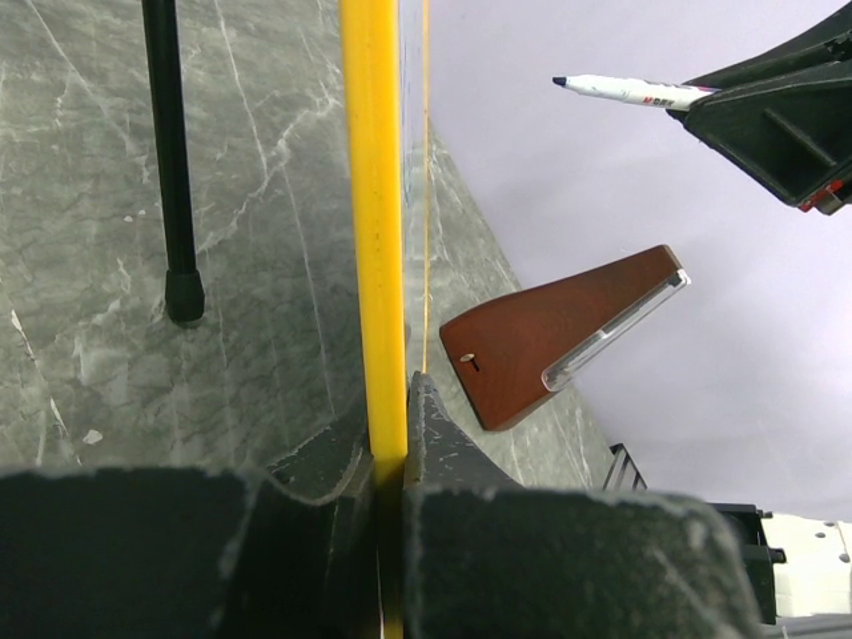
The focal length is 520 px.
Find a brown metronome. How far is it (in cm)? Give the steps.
Position in the image: (515, 349)
Edge pixels: (460, 383), (683, 271)
Size in pixels = √((683 − 460)² + (383 − 271)²) = 250 px
Physical size ≈ 20.0 cm
Depth = focal length × physical size / size in pixels = 520 × 20.0 / 250 = 41.6 cm
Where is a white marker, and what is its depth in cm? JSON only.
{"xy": [626, 89], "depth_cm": 21.9}
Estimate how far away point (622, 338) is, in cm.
71.2
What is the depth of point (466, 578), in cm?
3.0
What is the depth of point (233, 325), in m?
0.30
